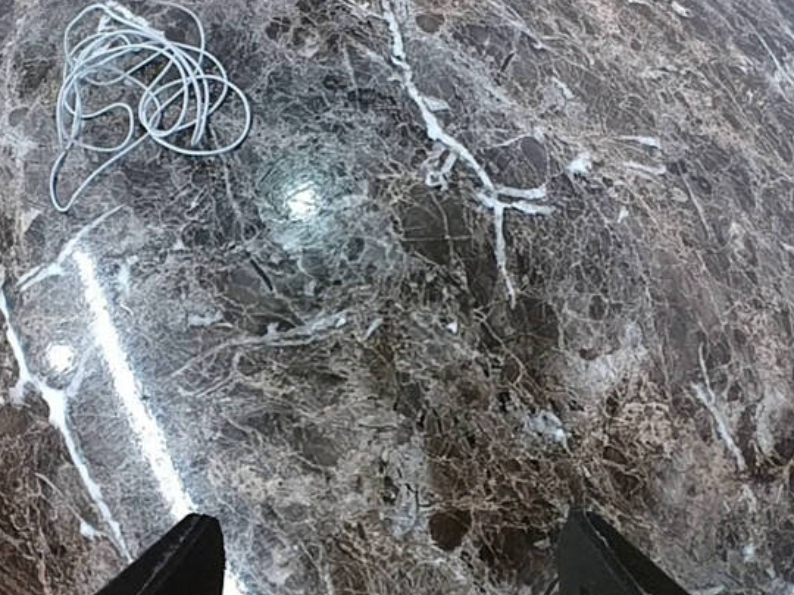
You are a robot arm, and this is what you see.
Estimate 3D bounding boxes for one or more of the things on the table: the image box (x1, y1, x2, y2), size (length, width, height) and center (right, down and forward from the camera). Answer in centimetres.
- white cable: [49, 0, 251, 213], [15.5, 12.3, 2.3], [-14.7, -13.7, 23.3] cm

